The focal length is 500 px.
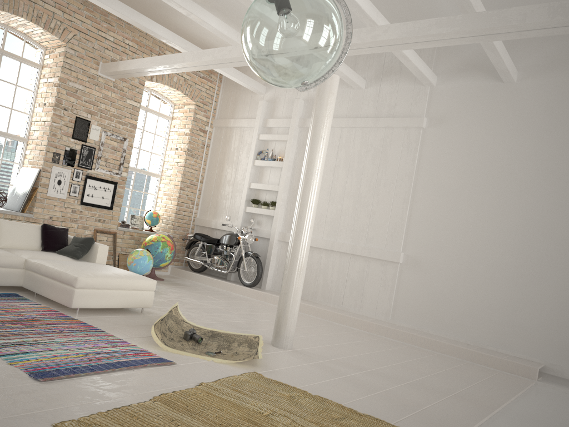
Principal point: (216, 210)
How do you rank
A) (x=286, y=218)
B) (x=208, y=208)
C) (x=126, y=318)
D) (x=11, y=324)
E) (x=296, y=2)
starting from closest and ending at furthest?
(x=296, y=2), (x=11, y=324), (x=126, y=318), (x=286, y=218), (x=208, y=208)

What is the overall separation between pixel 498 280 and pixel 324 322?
259 cm

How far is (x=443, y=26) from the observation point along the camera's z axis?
494cm

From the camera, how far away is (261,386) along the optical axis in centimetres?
394

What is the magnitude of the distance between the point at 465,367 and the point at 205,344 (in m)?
3.61

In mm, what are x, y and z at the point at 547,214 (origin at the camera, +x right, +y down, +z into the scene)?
(4586, 54, 6867)

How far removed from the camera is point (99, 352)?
13.3 ft

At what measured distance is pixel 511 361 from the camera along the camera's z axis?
21.0 ft

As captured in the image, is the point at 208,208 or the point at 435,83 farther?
the point at 208,208

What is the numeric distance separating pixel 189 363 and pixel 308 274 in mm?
5228

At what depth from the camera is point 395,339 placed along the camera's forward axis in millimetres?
7373

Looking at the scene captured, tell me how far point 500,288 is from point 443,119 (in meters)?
2.74

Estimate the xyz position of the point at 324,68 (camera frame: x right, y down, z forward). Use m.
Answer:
(0.51, -0.67, 2.35)

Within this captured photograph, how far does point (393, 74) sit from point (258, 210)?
3485 mm

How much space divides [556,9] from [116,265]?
25.3 ft

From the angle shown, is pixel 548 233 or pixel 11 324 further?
pixel 548 233

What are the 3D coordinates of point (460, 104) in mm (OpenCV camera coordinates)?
(3853, -1674, 7818)

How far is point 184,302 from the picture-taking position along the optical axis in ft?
24.3

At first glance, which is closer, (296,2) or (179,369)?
(296,2)

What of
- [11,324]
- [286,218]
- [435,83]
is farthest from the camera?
[286,218]

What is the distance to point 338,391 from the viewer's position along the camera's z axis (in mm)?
4197

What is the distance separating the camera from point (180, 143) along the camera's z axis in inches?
424

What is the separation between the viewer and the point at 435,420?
12.8 feet
